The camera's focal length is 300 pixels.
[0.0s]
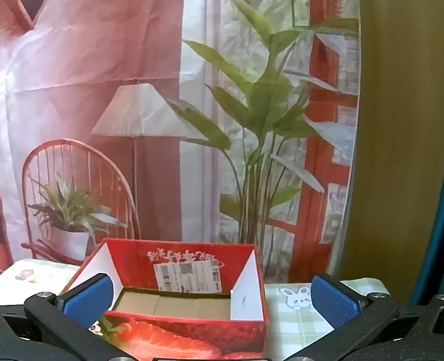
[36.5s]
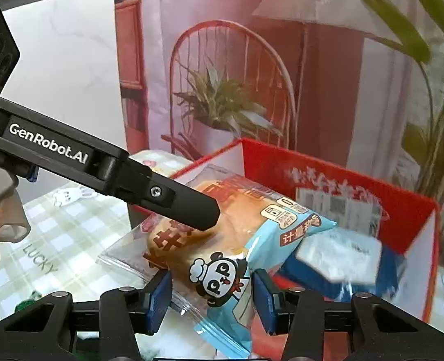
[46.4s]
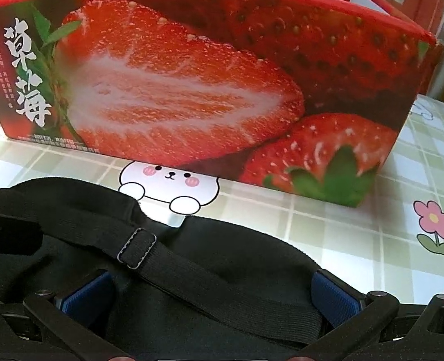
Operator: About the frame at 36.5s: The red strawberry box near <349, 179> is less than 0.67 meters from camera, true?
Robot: Yes
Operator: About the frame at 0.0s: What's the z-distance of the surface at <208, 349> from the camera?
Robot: 0.373 meters
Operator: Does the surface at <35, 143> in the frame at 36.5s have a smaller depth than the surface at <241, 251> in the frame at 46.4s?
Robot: Yes
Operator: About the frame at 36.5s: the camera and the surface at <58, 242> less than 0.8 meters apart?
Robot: Yes
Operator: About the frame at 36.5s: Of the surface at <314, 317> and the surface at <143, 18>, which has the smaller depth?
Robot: The surface at <314, 317>
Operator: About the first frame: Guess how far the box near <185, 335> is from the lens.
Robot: 0.368 meters
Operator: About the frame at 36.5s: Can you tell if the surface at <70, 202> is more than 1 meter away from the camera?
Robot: No
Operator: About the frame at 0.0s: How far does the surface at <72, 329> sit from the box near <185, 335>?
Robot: 0.346 meters
